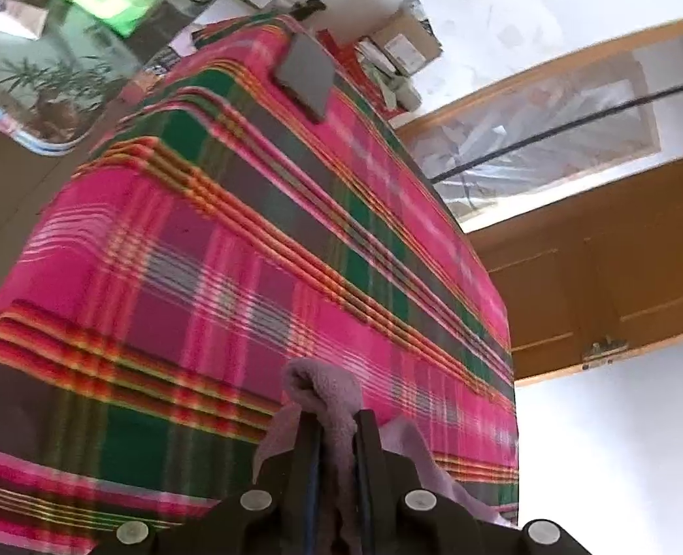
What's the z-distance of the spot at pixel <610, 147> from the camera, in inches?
Maybe 63.4 inches.
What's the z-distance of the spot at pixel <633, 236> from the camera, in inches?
Maybe 54.7 inches.
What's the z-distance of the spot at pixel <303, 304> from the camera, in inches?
Maybe 11.7 inches.
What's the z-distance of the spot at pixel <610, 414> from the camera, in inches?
Maybe 49.4 inches.
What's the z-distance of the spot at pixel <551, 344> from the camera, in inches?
Maybe 51.7 inches.
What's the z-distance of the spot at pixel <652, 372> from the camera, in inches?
Maybe 48.0 inches.
